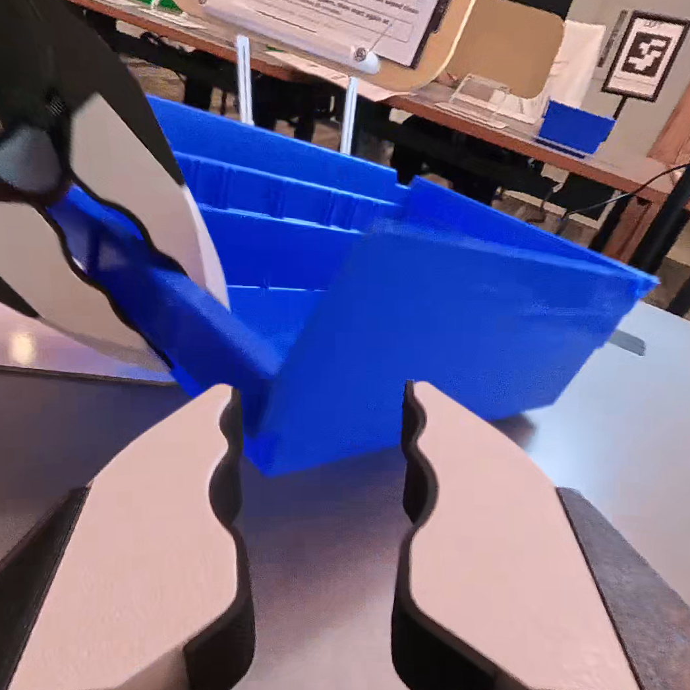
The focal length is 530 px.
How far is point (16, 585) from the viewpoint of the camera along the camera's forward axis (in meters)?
0.069

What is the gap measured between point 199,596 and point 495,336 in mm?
195

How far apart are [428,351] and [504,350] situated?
64 mm

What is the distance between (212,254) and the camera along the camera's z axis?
0.231 meters

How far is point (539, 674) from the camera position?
0.059 metres

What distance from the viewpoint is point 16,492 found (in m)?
0.219

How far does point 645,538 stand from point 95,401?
12.89 inches

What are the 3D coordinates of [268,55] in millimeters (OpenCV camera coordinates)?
(-268, -959, 1990)

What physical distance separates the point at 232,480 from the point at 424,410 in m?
0.043

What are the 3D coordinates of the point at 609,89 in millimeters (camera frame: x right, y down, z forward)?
(1221, -1136, 2738)

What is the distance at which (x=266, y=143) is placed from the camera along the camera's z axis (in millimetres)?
360

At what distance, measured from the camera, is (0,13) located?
0.596ft

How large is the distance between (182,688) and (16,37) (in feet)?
0.673

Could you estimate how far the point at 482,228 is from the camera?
0.419 metres

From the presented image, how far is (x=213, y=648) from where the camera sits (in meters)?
0.063

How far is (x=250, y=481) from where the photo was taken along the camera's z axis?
262mm

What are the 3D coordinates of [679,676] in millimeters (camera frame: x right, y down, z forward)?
(40, 40, 60)
